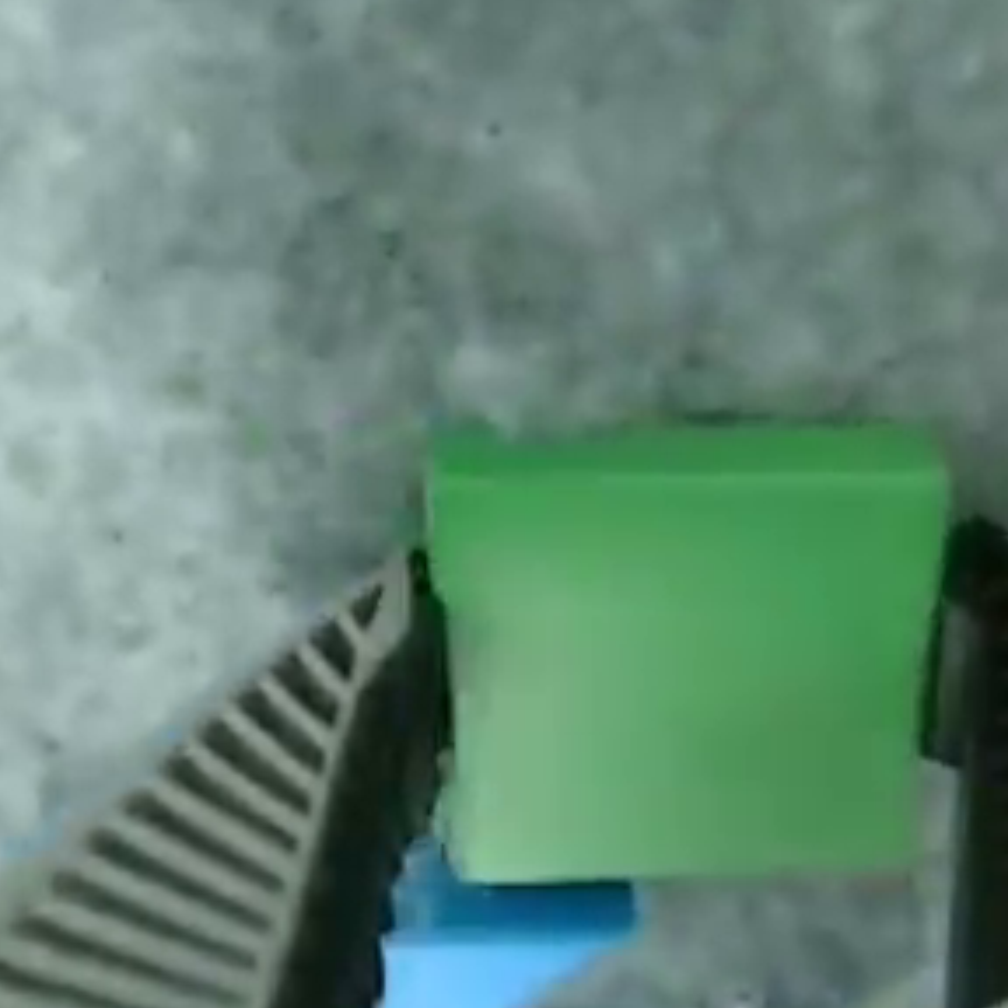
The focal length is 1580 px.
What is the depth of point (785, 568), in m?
0.115
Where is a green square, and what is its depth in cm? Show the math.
Position in the image: (687, 659)
Edges: (452, 659), (925, 647)
Size in the image = sqrt((925 - 452)^2 + (659 - 647)^2) = 473 px
Real size ≈ 3.5 cm
Depth = focal length * real size / size in the image = 1580 * 3.5 / 473 = 11.7 cm
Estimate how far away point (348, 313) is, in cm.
11.4
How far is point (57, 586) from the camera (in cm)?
11.8
